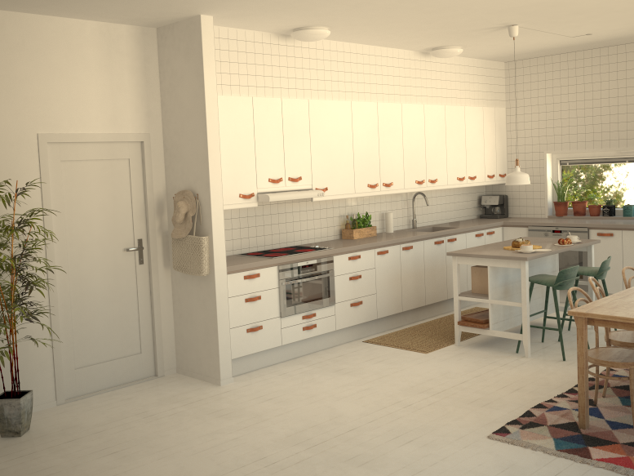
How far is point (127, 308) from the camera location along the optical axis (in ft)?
19.2

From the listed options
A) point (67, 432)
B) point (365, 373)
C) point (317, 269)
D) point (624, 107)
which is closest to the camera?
point (67, 432)

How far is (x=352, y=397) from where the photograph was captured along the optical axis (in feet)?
17.6

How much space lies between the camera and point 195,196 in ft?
18.8

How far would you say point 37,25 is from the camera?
5180 mm

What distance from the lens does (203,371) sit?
19.4 feet

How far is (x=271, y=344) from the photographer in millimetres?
6194

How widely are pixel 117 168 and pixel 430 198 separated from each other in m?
4.19

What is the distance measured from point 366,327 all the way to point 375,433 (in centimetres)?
258

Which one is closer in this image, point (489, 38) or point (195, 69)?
point (195, 69)

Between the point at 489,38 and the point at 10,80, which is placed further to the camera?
the point at 489,38

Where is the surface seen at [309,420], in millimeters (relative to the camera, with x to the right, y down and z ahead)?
(-51, 1224, 4912)

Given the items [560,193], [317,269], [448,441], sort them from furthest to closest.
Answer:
[560,193] > [317,269] > [448,441]

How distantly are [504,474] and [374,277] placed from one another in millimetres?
3326

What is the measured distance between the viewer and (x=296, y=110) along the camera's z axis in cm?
661

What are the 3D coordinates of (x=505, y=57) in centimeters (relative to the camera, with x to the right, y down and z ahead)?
(227, -218, 874)

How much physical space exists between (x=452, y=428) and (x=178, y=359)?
2525mm

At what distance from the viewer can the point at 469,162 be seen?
28.5ft

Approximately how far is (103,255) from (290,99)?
219 centimetres

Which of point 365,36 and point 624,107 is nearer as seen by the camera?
point 365,36

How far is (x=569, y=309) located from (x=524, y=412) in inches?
104

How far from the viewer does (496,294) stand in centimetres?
648

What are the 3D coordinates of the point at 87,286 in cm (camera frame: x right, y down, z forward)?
(-179, 38, 560)
